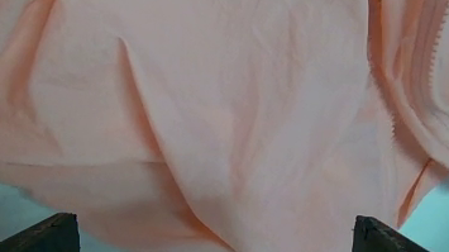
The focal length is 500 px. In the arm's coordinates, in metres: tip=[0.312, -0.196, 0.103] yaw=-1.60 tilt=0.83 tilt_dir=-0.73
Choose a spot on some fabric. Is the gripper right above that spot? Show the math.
Fabric: pixel (221, 61)
Where the gripper would land: (125, 173)
Offset right in the picture ≈ 0.041 m
Offset up in the picture ≈ 0.044 m
Picture right, in the arm's axes = (cos(yaw), sin(yaw)) = (cos(-1.60), sin(-1.60)) = (-0.029, -1.000)
Picture up, in the arm's axes = (-sin(yaw), cos(yaw)) = (1.000, -0.029)
Move = offset right × picture right + offset up × picture up = 0.041 × (-0.029, -1.000) + 0.044 × (1.000, -0.029) = (0.043, -0.042) m
New position = tip + move = (0.312, -0.196) + (0.043, -0.042) = (0.355, -0.238) m
Distance to move = √(0.043² + (-0.042)²) = 0.060 m
Lined up (within 0.02 m)? 0.060 ≥ 0.02, so no
